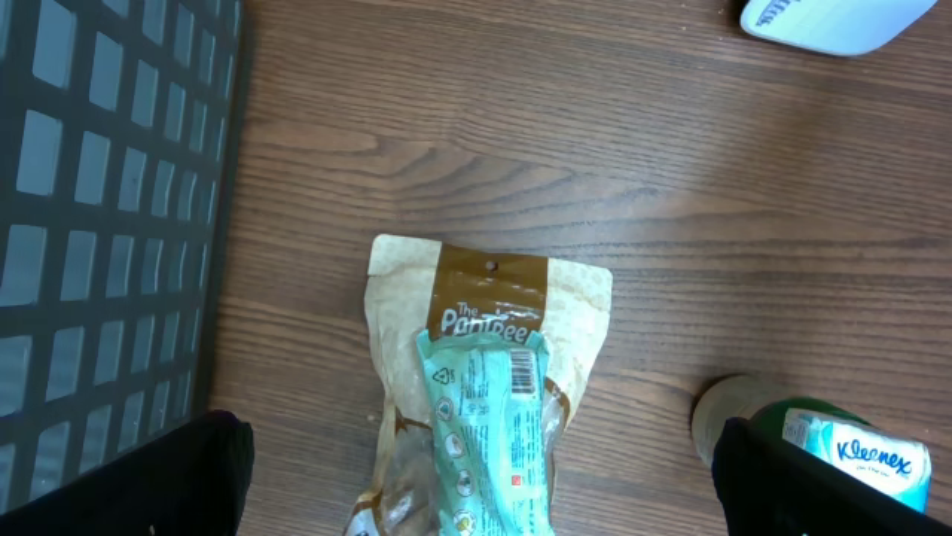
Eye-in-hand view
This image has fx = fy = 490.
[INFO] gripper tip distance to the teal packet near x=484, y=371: 17 cm
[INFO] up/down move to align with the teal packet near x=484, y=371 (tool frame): down by 9 cm
